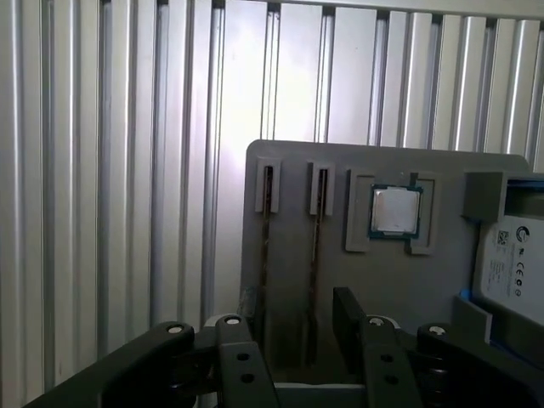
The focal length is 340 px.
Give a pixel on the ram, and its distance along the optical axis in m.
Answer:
[316,256], 0.241 m

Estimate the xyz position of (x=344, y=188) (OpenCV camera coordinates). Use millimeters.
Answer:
(50, -14, 236)

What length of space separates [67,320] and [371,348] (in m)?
0.248

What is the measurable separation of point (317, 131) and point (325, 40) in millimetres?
65

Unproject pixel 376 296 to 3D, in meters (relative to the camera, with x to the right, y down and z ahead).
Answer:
(0.076, 0.065, 0.246)

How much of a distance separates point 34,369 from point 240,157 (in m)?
0.227

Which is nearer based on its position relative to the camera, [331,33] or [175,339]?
[175,339]

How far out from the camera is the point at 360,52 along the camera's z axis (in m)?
0.238

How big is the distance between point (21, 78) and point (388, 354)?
288mm

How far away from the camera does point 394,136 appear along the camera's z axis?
0.801 ft

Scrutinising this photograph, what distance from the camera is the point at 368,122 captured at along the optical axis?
0.243 metres

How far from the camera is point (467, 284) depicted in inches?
9.71

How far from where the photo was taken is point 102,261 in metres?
0.250

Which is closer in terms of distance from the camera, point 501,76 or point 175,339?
point 175,339

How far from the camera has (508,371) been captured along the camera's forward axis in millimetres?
85

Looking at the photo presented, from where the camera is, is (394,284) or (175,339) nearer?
(175,339)

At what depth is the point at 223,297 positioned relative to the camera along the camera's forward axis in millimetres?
252

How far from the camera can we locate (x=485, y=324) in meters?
0.212
